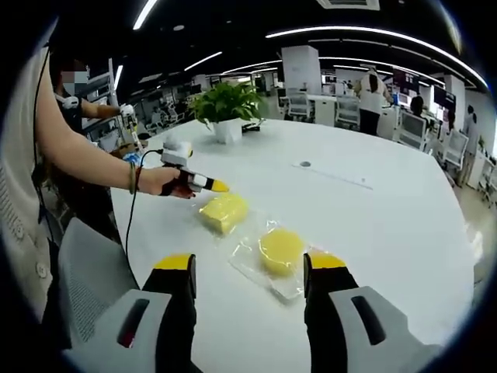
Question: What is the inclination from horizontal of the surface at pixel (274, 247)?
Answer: 8°

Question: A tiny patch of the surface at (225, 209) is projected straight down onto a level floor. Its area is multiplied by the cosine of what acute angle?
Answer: 1°

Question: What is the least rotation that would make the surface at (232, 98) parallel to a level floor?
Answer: 77°

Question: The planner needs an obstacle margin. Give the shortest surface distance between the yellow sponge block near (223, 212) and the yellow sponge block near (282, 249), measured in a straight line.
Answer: 87 mm

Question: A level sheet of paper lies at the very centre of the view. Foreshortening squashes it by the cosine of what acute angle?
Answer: 56°

